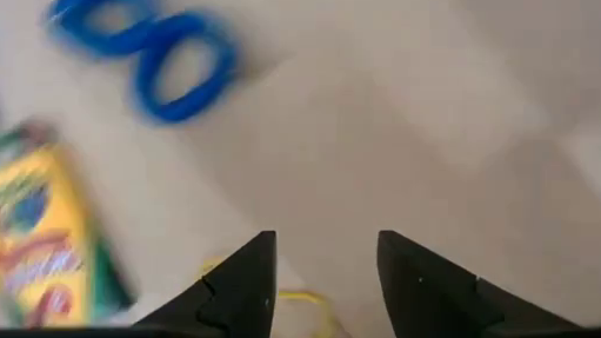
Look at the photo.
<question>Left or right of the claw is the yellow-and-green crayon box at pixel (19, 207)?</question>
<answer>From the hand's current position, the yellow-and-green crayon box at pixel (19, 207) is to the left.</answer>
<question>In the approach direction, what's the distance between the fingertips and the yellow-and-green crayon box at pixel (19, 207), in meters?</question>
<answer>Measured along the approach axis, the fingertips are short of the yellow-and-green crayon box at pixel (19, 207) by 0.093 meters.</answer>
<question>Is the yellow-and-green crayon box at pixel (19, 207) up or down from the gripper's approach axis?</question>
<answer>In the gripper's frame, the vertical direction toward the yellow-and-green crayon box at pixel (19, 207) is down.</answer>
